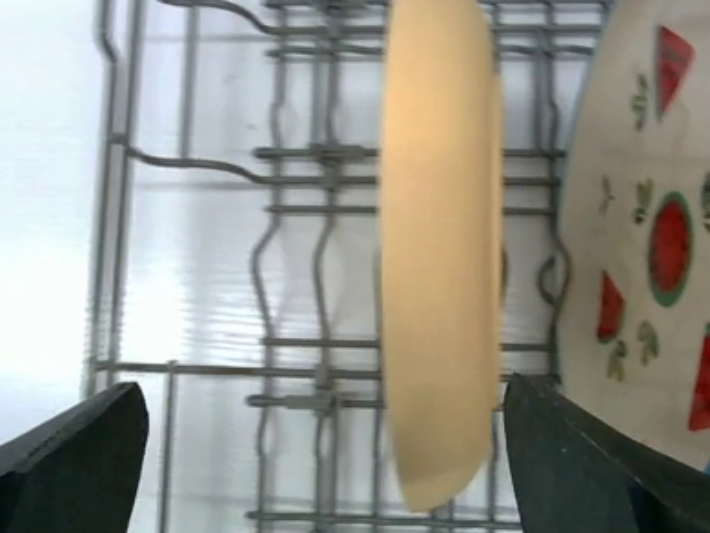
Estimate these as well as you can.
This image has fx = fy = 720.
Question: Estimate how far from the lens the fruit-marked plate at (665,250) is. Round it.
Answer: 26 cm

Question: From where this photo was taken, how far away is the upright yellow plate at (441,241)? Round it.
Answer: 19 cm

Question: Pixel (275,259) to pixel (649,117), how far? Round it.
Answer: 19 cm

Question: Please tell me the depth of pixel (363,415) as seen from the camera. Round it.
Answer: 36 cm

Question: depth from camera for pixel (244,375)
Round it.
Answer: 37 cm

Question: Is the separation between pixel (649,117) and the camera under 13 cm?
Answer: No

